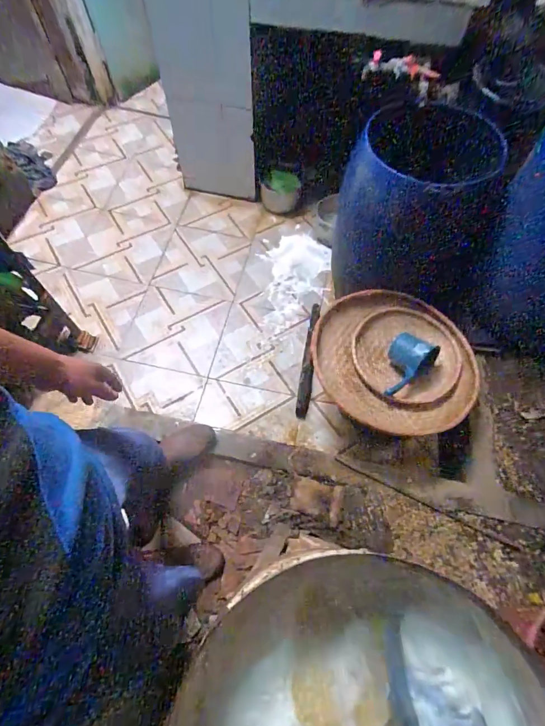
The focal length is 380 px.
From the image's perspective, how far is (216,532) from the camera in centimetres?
122.3

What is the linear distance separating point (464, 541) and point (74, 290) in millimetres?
1832

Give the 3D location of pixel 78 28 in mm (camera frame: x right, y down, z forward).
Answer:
(-1017, -1756, 2007)

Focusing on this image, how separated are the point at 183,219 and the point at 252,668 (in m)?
1.928

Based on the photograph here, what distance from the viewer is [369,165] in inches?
62.54

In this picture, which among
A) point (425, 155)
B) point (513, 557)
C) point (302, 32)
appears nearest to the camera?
point (513, 557)

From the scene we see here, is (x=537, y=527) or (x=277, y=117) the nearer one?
(x=537, y=527)

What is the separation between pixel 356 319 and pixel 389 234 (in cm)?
63.7

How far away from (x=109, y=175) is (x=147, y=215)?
34.6 cm

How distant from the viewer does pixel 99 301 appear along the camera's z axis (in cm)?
175.7

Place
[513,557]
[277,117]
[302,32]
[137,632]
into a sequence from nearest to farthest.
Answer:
[137,632] < [513,557] < [302,32] < [277,117]

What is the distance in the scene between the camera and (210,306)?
182.2 cm

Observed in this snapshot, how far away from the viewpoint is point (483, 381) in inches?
54.49

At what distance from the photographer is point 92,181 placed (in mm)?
2066

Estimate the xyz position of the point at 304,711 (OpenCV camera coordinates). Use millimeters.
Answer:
(58, 623, 684)

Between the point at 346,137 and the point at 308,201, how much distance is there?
15.50 inches

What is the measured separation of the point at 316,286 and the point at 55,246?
133.4cm

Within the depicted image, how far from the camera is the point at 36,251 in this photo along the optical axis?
74.90 inches

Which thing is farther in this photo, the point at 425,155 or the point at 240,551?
the point at 425,155

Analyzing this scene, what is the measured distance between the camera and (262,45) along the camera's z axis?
1.477 metres

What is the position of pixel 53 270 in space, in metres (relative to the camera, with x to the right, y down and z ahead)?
(-1.025, -0.432, 1.796)

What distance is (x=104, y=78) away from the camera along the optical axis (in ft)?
7.279

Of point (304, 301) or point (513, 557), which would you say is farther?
point (304, 301)
